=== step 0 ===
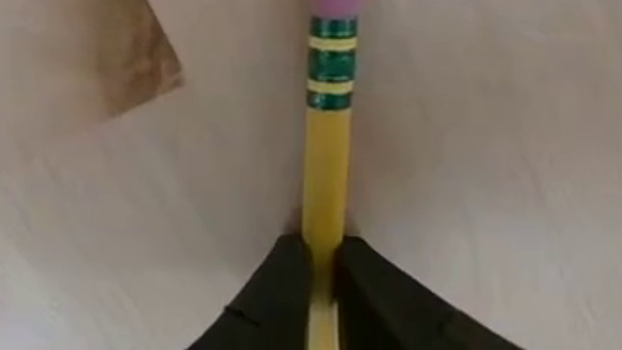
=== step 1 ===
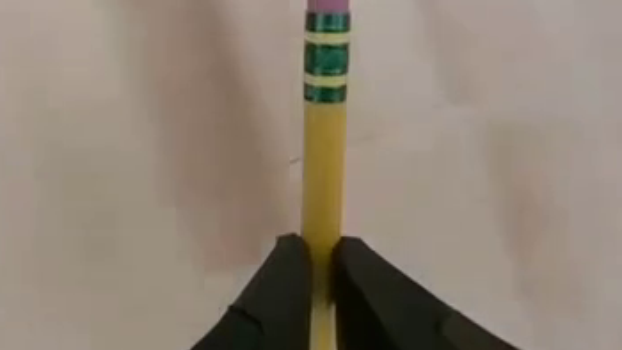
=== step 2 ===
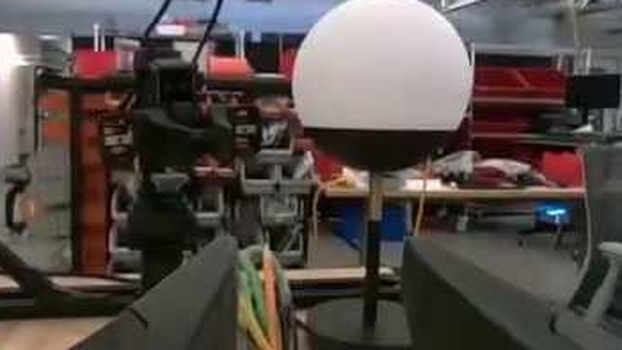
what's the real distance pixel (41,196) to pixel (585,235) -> 242.3cm
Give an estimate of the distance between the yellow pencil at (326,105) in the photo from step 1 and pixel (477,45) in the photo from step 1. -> 5.7cm
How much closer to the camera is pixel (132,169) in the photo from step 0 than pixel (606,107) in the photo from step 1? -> 6.1cm
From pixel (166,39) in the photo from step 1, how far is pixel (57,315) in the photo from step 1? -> 7.4cm
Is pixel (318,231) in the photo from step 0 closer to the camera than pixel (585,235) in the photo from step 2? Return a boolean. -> true
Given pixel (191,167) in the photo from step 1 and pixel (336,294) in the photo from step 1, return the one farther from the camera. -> pixel (191,167) in the photo from step 1
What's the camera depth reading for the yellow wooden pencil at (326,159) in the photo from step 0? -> 7.8cm
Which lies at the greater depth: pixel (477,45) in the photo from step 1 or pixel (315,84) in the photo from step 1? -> pixel (477,45) in the photo from step 1
